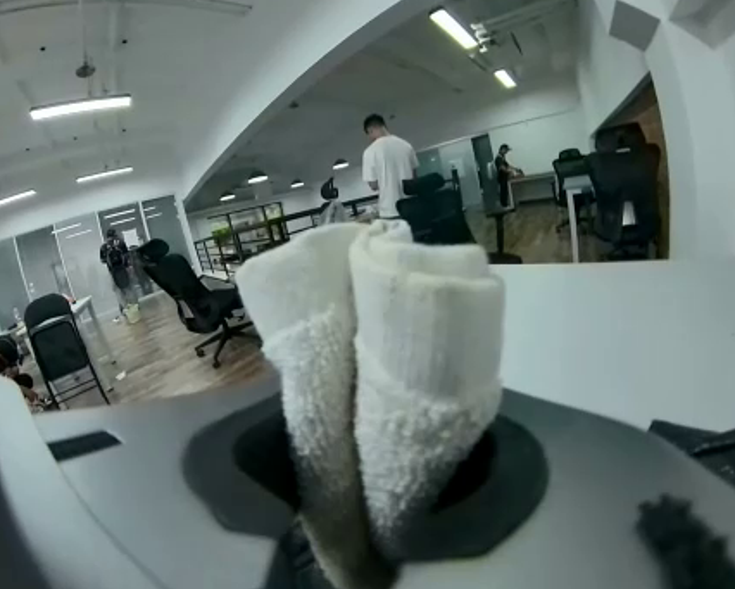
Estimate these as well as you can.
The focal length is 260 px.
Looking through the camera, the point at 171,368 is about 2.06 m away.
The camera sees the point at 413,216 at a depth of 1.80 m.
Looking at the point at 197,47 and the point at 214,82, the one further back is the point at 214,82.
Along the camera's viewing axis, the point at 584,246 is 2.31 m out.
